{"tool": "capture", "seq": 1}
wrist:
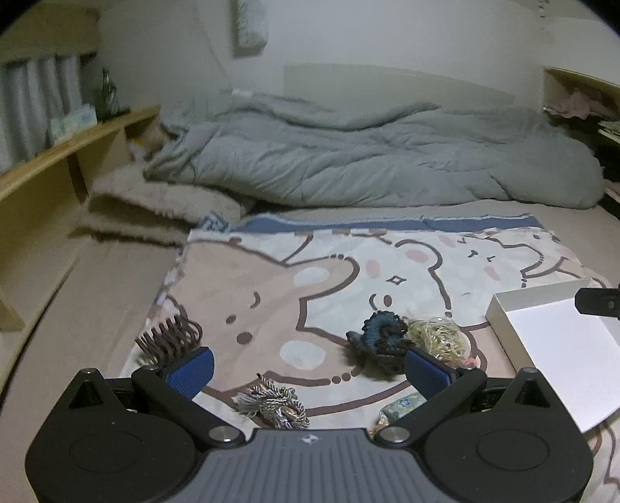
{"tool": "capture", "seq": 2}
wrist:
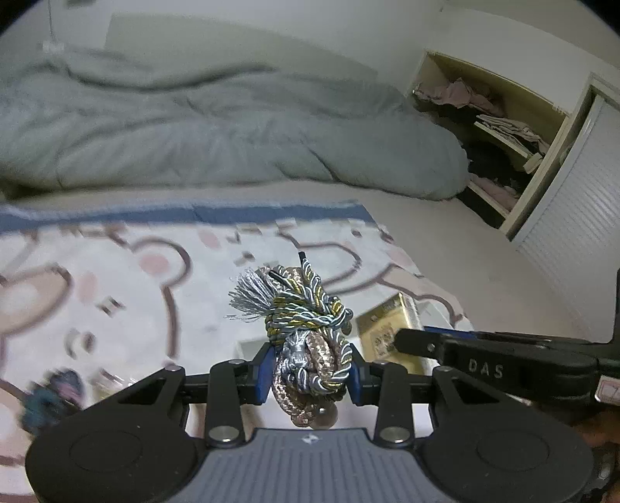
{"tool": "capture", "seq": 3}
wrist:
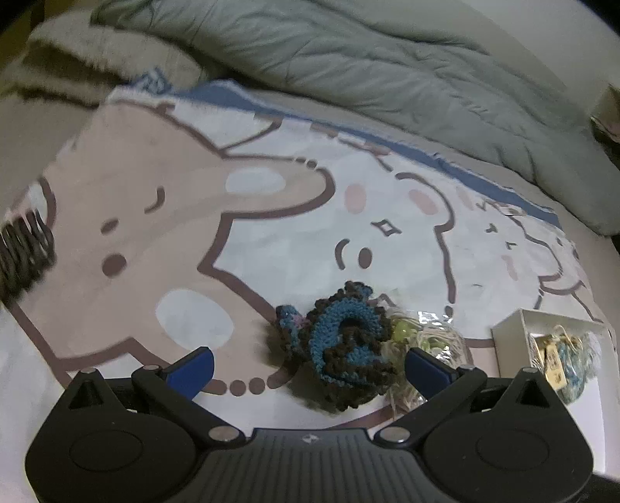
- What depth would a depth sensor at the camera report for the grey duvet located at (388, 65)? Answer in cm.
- Roughly 47.0 centimetres.
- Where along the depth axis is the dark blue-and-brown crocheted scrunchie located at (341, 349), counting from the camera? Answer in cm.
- That's 18.2 centimetres.
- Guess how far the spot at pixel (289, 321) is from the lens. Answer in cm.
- I'd say 19.7 centimetres.
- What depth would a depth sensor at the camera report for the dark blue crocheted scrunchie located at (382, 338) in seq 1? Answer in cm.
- 35.6 centimetres, roughly.
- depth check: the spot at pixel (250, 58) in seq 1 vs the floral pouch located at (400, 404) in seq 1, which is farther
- Farther: the spot at pixel (250, 58) in seq 1
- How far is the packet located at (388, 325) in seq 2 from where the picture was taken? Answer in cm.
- Estimated at 21.2 centimetres.
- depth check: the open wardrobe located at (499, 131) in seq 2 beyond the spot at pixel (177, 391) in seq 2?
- yes
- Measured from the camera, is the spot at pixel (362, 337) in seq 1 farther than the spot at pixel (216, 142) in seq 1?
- no
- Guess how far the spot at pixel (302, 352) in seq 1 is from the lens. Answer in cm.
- About 40.6 centimetres.
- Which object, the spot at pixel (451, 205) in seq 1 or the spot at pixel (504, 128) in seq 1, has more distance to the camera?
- The spot at pixel (504, 128) in seq 1 is the more distant one.
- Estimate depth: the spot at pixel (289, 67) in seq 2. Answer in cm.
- Close to 90.8 centimetres.
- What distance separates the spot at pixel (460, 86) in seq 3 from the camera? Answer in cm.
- About 54.9 centimetres.
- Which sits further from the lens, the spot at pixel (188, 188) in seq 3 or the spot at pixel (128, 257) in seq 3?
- I think the spot at pixel (188, 188) in seq 3.
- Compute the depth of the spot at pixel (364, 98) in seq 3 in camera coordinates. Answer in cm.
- That's 47.5 centimetres.
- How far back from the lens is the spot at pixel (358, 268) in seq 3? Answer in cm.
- It's roughly 27.7 centimetres from the lens.
